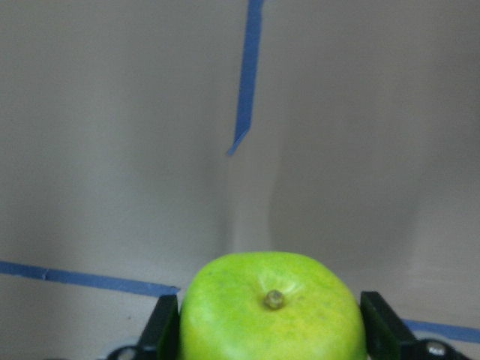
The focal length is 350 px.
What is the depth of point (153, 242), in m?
0.242
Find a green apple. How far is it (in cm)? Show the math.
Location: (267, 305)
Endpoints: (181, 305), (358, 305)
Span in pixels = 358 − 181 = 177 px
Actual span ≈ 7.2 cm
Distance = focal length × actual span ÷ span in pixels = 350 × 7.2 ÷ 177 = 14.2 cm
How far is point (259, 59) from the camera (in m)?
0.215
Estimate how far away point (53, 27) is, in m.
0.232
